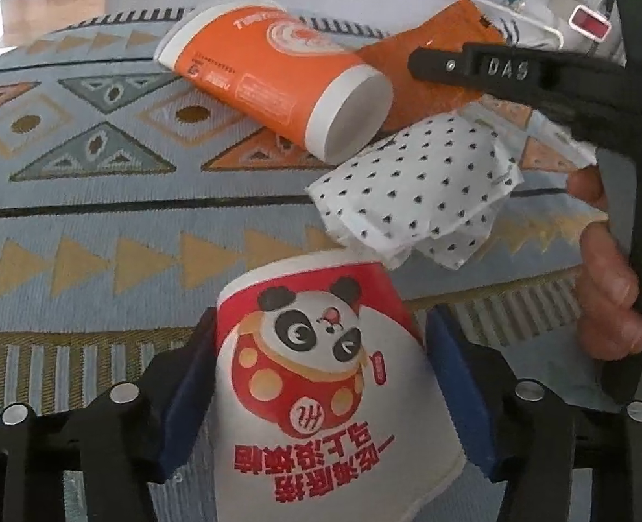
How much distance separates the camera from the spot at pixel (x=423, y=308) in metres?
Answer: approx. 0.166 meters
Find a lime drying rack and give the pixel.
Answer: lime drying rack not found
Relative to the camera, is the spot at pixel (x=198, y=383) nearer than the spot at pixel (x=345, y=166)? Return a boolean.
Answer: true
